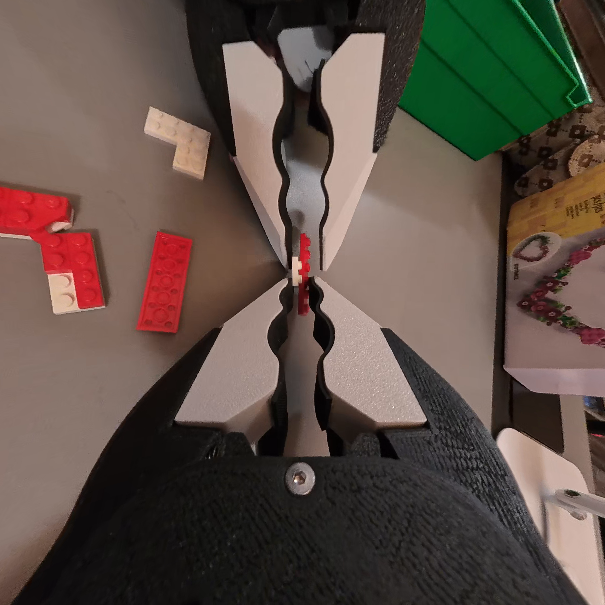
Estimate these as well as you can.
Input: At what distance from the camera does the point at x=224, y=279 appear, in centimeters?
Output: 14 centimeters
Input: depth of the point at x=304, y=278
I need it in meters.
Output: 0.14 meters
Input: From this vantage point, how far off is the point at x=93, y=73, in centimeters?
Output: 13 centimeters
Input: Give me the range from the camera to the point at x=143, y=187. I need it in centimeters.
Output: 13 centimeters
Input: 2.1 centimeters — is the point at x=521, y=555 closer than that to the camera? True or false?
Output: false
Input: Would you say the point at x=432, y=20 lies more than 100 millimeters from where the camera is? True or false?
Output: true
